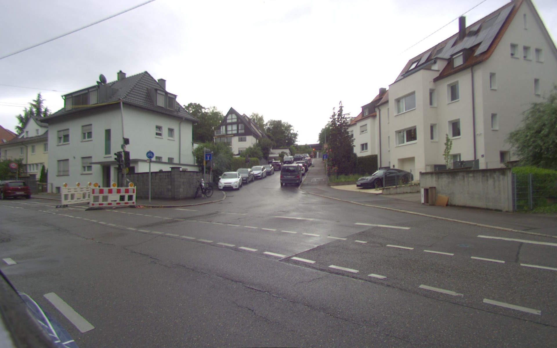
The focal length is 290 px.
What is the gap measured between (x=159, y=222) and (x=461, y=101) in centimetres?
2396

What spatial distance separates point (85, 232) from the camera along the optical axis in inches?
332

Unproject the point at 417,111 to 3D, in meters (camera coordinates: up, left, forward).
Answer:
(5.30, -12.60, 25.50)

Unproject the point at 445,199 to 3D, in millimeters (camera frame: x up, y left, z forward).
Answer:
(-1127, -7538, 12722)

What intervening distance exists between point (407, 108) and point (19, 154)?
56.5 metres

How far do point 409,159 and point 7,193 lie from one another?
33.5 metres

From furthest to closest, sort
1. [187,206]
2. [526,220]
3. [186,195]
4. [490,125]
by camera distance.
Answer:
[490,125], [186,195], [187,206], [526,220]

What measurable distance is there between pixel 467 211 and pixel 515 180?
1872 millimetres

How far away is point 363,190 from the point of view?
20.6 meters

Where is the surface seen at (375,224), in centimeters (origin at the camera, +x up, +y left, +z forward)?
(-146, -297, 847)

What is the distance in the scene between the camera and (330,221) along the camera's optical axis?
9.11m

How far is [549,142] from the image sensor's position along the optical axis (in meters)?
11.5

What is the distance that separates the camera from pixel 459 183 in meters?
12.1

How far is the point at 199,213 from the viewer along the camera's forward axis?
12639 mm

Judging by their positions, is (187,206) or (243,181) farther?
(243,181)

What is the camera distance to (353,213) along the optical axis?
35.5 ft

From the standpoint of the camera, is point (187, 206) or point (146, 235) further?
point (146, 235)

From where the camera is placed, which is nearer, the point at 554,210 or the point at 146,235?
the point at 554,210

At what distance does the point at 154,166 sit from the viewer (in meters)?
23.1

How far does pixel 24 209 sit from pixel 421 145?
28118 millimetres

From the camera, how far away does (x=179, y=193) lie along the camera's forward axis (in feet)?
57.3

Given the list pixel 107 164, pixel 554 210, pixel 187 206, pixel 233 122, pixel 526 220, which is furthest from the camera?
pixel 233 122

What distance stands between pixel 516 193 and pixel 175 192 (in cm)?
1603
